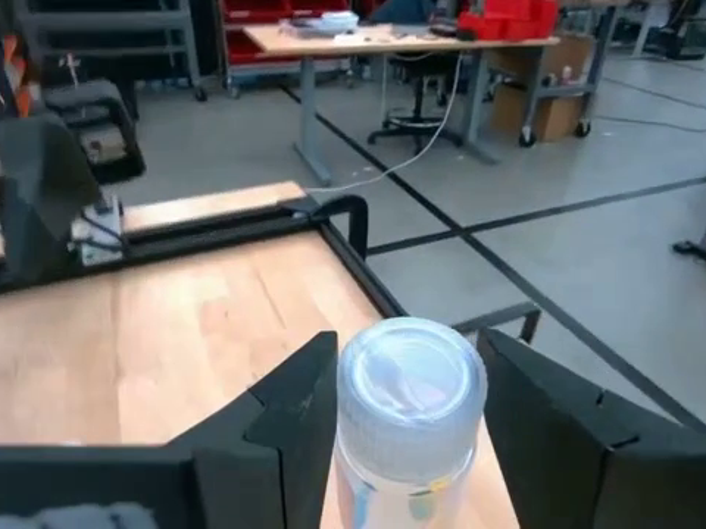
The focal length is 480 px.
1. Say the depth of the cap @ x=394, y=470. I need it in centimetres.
It's roughly 10 centimetres from the lens.
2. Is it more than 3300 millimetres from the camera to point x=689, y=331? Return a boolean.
False
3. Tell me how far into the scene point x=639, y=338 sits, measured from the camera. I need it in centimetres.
Its depth is about 177 centimetres.
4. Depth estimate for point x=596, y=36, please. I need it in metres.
It's roughly 3.34 metres from the lens.
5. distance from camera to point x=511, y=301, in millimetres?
Approximately 1940 millimetres.
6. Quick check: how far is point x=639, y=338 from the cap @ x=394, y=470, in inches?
79 inches or so.
